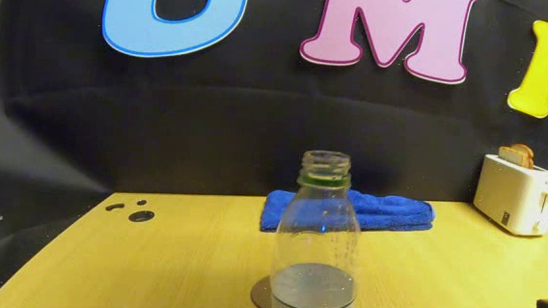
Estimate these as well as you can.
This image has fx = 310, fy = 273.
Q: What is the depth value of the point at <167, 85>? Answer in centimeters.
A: about 56.7 cm
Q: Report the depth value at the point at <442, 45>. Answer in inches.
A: about 21.3 in
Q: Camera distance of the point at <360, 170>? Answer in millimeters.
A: about 638 mm
